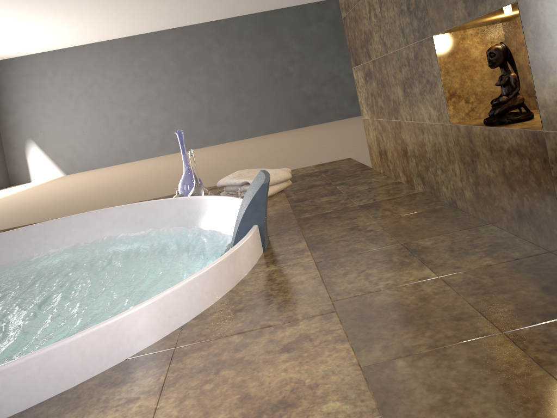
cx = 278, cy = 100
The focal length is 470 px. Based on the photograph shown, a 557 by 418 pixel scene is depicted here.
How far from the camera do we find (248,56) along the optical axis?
31.6ft

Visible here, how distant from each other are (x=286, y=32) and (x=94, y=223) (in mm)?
7667

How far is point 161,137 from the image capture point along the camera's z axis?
9493mm

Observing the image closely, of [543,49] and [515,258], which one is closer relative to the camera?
[543,49]

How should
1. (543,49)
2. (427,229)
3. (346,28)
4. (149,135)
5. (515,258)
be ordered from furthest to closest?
(149,135) → (346,28) → (427,229) → (515,258) → (543,49)

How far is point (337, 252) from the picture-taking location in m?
1.69

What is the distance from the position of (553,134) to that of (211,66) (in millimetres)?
8653

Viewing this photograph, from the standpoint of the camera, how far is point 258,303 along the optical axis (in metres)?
1.09

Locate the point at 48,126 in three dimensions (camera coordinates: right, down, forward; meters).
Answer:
(-4.59, 0.51, 9.36)

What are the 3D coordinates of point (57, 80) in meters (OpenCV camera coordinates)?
(-4.41, -0.40, 9.39)

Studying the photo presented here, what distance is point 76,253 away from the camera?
2.11 metres

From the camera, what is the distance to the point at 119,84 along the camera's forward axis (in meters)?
9.46

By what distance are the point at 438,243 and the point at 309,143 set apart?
4426 millimetres

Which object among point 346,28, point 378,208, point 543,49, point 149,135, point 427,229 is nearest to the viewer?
point 543,49

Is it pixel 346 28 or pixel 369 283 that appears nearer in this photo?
pixel 369 283

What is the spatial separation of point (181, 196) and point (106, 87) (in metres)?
7.70

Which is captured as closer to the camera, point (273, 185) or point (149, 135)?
point (273, 185)

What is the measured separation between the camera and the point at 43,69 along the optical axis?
9.38 m

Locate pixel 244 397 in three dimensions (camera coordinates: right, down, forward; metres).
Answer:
(-0.05, 0.47, 0.74)

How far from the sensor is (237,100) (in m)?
9.60

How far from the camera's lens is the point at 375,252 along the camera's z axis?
1.62 m

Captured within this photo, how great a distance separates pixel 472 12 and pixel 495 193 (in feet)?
2.02

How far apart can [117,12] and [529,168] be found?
7125mm
